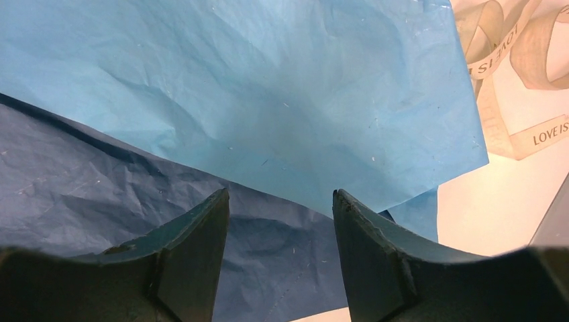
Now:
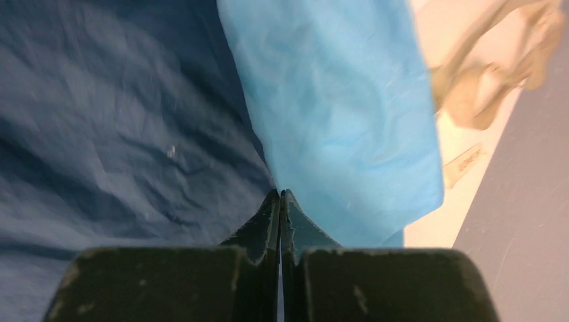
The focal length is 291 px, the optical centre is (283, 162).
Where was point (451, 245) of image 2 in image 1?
[528, 242]
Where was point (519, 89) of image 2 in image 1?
out of view
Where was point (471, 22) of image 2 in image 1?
out of view
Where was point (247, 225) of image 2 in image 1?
on the gripper
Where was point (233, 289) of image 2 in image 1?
on the gripper
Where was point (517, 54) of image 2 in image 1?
out of view
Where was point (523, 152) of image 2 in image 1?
out of view
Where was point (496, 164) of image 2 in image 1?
out of view
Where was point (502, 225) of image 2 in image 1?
out of view
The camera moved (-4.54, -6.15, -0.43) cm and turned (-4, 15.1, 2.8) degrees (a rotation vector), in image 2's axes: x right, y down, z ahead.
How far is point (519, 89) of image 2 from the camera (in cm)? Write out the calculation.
Match in image 1: out of view, so can't triangulate
Estimated depth ≈ 37.7 cm
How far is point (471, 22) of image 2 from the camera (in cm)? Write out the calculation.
Match in image 1: out of view, so can't triangulate
Estimated depth ≈ 28.2 cm
